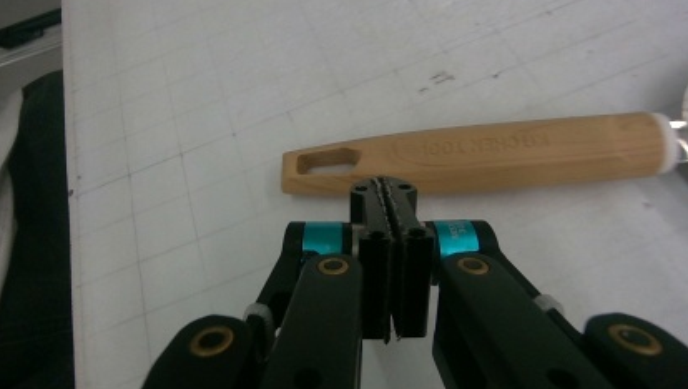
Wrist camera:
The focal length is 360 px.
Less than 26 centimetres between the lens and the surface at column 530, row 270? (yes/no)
Yes.
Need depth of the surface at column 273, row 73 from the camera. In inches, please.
6.2 inches.
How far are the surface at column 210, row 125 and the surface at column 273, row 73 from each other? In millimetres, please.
36 millimetres.
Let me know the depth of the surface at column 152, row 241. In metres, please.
0.135 metres.
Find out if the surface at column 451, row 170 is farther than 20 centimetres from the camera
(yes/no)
No.
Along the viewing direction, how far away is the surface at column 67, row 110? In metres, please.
0.168 metres.
